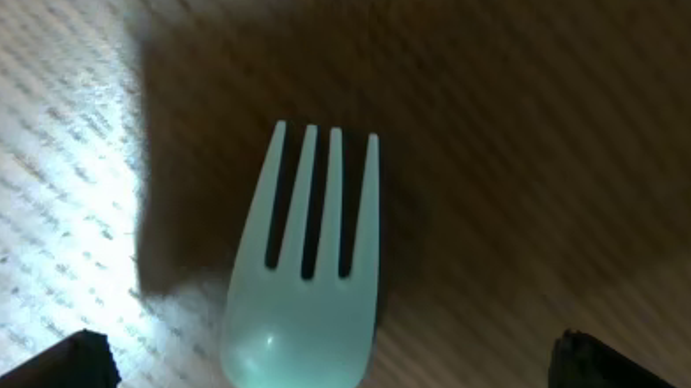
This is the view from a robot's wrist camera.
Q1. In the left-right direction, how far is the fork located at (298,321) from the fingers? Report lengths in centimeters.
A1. Left 0.3 centimetres

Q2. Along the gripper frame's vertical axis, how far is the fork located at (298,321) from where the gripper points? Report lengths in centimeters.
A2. Up 0.8 centimetres

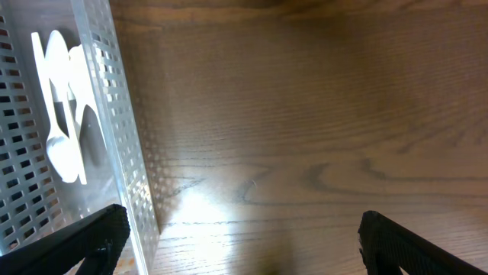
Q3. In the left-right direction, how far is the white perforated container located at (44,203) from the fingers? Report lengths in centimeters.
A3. Left 22.0 centimetres

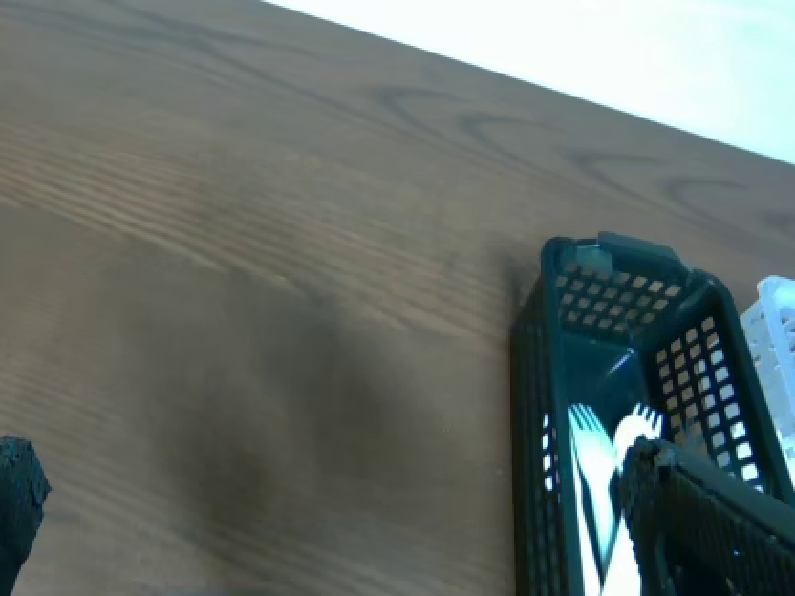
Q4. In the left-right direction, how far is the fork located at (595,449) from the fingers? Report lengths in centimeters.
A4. Right 17.3 centimetres

